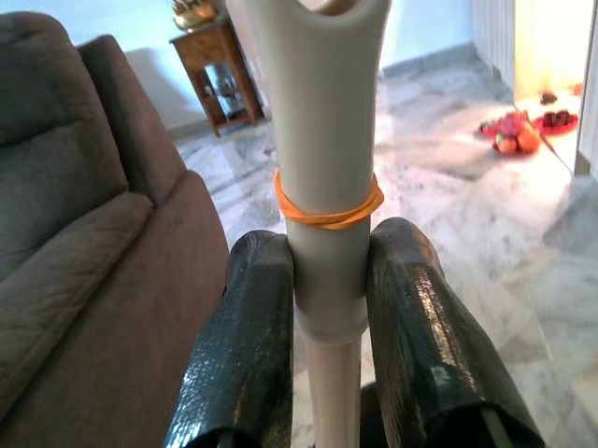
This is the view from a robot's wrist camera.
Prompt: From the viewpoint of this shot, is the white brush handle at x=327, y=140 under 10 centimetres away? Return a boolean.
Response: true

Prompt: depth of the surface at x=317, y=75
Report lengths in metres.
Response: 0.063

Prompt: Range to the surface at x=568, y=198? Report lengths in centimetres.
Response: 120.7

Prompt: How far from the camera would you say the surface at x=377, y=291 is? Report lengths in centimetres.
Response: 7.7

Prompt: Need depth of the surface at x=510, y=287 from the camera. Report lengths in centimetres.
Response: 101.3

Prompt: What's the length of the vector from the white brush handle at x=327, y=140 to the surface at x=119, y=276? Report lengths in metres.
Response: 0.831

